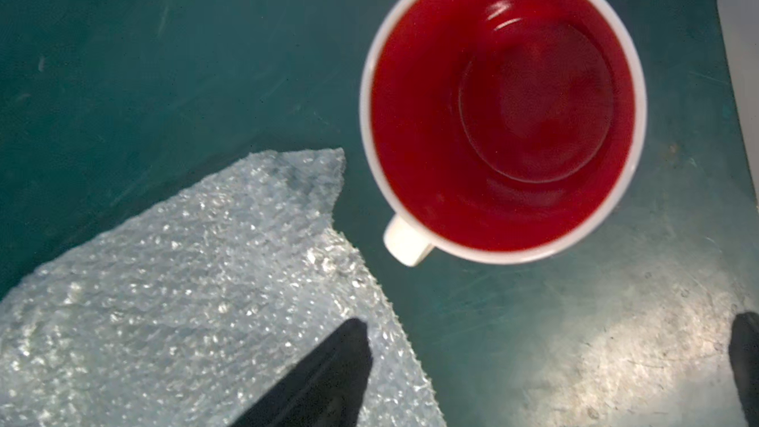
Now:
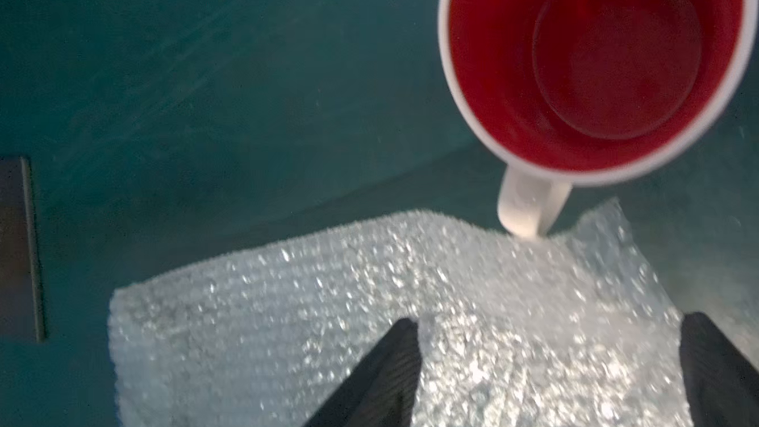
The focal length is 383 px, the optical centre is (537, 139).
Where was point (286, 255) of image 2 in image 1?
hidden
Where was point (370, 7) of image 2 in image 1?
[312, 136]
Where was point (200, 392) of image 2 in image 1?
out of view
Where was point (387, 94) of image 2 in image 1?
[354, 215]
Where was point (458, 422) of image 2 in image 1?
out of view
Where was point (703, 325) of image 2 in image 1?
on the gripper
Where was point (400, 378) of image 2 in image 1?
on the gripper
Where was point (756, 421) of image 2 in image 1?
on the gripper
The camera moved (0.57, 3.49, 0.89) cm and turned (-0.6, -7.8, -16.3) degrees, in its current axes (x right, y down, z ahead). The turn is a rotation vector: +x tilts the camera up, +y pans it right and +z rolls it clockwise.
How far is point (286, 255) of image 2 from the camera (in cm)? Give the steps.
Match in image 1: hidden, so can't triangulate
Depth ~ 23.7 cm
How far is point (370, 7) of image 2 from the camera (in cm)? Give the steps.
Match in image 1: (312, 136)
Lens distortion: small, but non-square pixels can throw off triangulation
Depth ~ 21.5 cm
